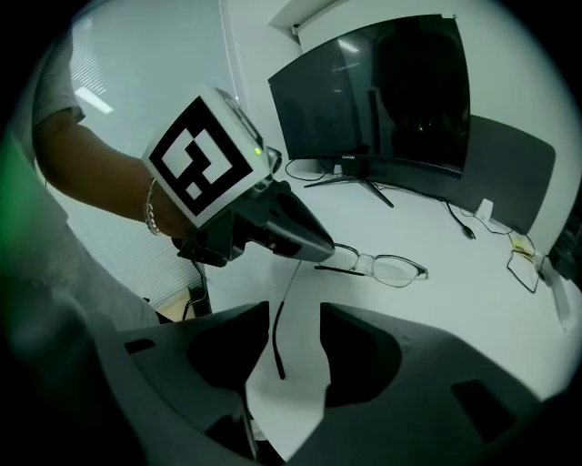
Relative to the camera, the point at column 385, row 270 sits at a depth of 0.19 metres.
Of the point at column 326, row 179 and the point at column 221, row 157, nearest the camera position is the point at column 221, row 157.
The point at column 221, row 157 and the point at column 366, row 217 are 0.31 metres apart.
